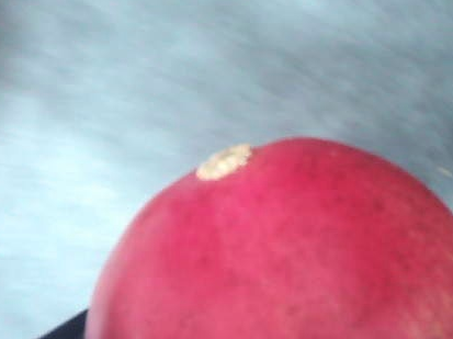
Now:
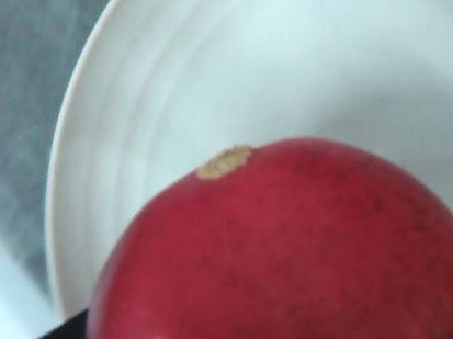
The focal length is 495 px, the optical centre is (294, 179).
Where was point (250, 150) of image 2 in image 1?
moved
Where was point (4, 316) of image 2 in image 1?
out of view
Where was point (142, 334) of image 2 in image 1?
on the gripper
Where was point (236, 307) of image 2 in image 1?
moved
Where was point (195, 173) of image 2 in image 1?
moved
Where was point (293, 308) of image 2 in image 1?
moved
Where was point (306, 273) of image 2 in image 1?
moved
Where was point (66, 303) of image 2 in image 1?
out of view
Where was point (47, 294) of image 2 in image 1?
out of view
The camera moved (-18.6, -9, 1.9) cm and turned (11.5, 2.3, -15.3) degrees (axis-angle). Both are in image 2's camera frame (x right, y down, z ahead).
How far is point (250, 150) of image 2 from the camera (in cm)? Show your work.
Same point in image 1: it moved, so can't triangulate
Depth by eye ~ 8.6 cm
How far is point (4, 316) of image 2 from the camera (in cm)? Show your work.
Same point in image 1: out of view, so can't triangulate
Depth by eye ~ 19.0 cm
